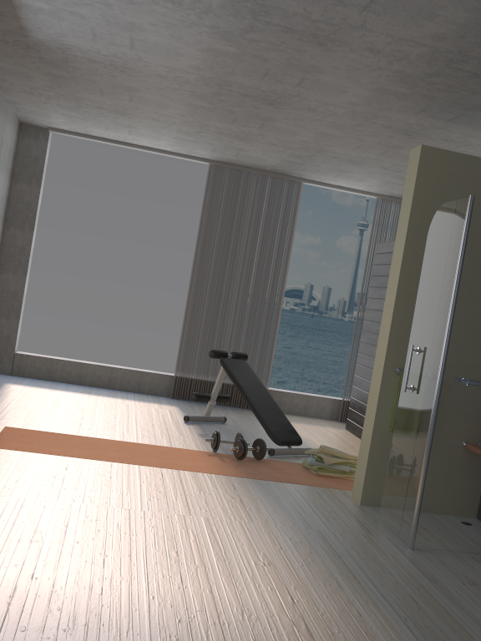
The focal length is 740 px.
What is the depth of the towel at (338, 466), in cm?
599.3
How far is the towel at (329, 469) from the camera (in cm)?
597.2
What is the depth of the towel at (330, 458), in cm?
600.6
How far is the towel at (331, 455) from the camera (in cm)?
598.3
